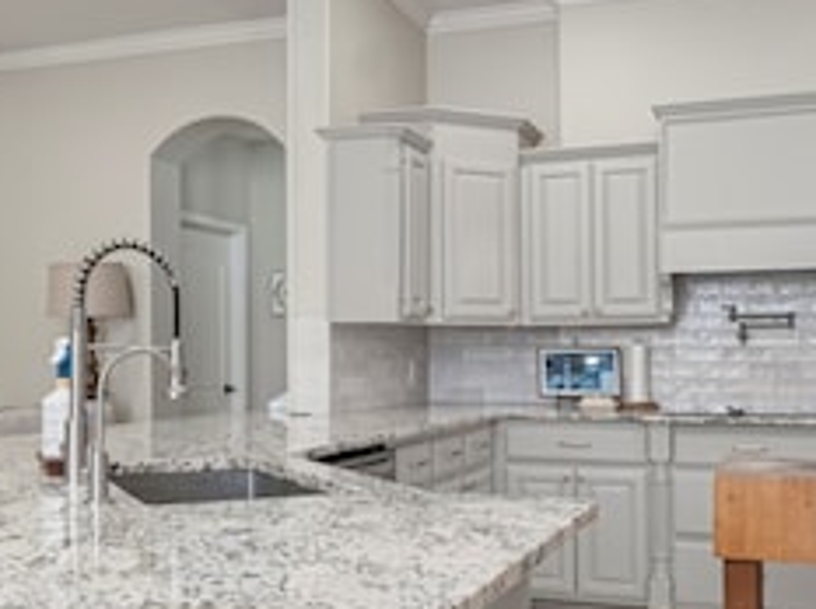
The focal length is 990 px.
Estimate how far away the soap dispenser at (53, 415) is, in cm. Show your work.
Edges: (61, 335), (50, 476)
Physical size ≈ 31.7 cm
Apparent size = √((61 - 50)² + (476 - 335)²) = 141 px
Depth = focal length · physical size / apparent size = 990 · 31.7 / 141 = 222.6 cm
